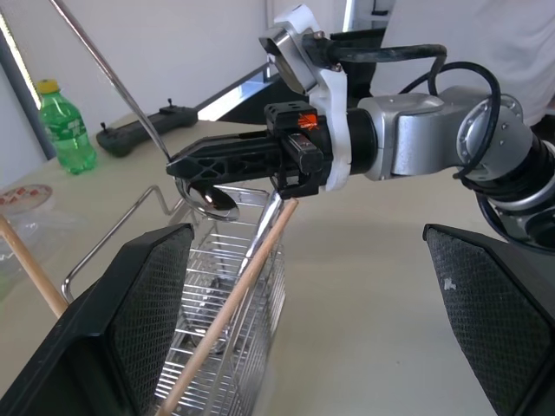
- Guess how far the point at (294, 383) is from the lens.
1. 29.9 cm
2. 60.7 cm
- 1
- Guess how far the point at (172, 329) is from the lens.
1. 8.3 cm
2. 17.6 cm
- 1
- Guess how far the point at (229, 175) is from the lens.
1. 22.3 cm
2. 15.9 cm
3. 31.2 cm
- 1
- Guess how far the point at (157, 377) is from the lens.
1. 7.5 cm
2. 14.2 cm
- 1
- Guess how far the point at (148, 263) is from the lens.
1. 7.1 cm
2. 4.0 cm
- 1
